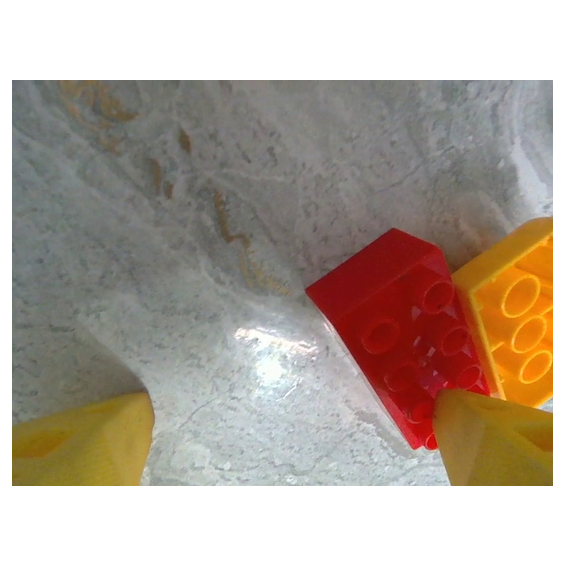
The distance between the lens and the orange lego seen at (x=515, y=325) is 9.1 cm.
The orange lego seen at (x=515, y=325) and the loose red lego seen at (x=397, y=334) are 3.8 cm apart.
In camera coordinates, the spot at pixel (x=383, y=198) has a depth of 9.0 cm.
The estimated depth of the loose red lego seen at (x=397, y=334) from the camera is 8.0 cm.
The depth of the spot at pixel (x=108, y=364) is 8.5 cm.
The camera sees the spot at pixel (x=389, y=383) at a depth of 8.7 cm.
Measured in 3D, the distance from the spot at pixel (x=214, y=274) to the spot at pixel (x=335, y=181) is 3.9 cm.
